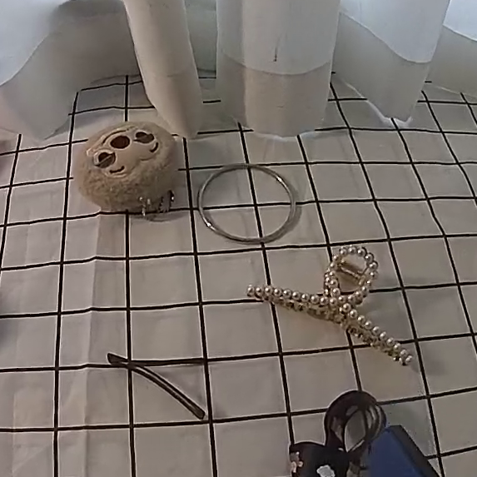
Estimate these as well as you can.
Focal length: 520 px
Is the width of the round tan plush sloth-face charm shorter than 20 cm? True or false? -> true
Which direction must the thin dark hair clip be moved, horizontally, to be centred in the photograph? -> right
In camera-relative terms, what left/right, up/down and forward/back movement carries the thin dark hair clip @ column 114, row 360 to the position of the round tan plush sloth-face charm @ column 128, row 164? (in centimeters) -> right by 0.6 cm; up by 13.2 cm; forward by 3.5 cm
